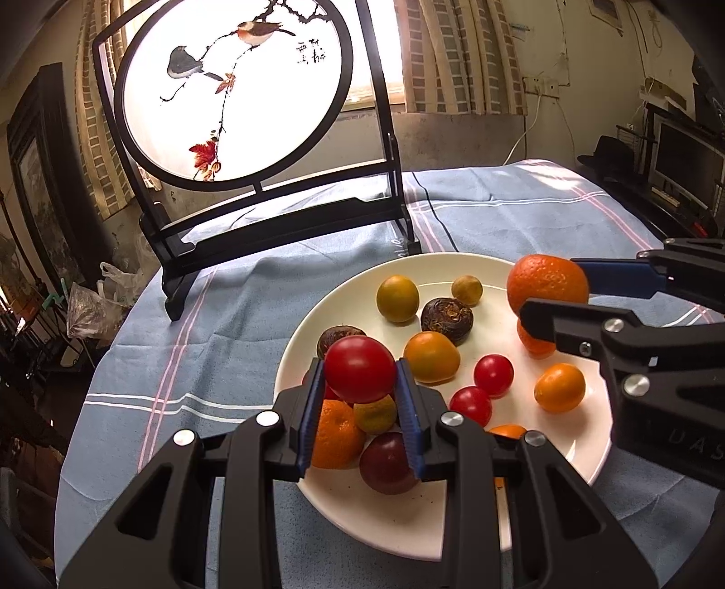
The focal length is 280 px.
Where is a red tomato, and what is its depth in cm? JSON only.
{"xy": [358, 364], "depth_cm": 10.7}
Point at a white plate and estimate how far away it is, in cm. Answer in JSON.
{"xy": [403, 524], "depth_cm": 12.0}
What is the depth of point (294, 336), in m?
0.219
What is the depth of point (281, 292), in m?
0.328
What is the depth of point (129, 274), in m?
0.847
